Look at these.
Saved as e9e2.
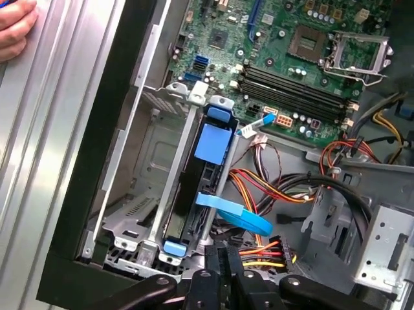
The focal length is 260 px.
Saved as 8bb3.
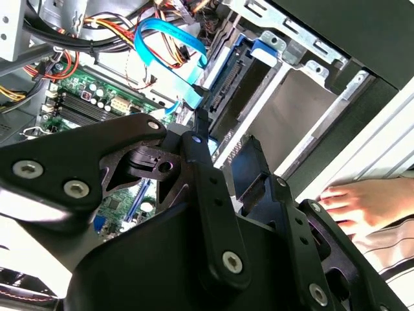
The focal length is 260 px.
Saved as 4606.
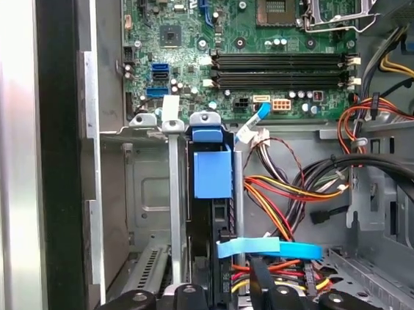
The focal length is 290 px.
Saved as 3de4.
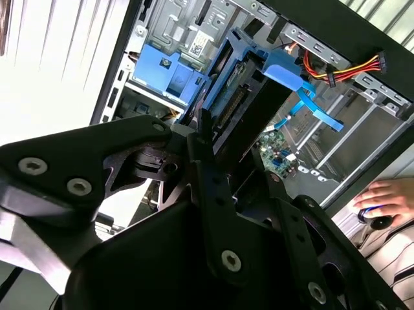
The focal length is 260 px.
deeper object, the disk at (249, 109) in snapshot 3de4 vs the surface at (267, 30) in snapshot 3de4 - The surface at (267, 30) in snapshot 3de4.
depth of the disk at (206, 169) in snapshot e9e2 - 0.195 metres.
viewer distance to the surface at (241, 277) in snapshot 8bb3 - 0.062 metres.
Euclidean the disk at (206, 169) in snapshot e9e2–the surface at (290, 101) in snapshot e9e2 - 0.183 metres.
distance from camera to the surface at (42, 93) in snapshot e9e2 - 0.343 metres.
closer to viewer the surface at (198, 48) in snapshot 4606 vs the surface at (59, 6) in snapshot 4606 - The surface at (59, 6) in snapshot 4606.
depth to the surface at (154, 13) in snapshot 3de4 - 0.254 metres.
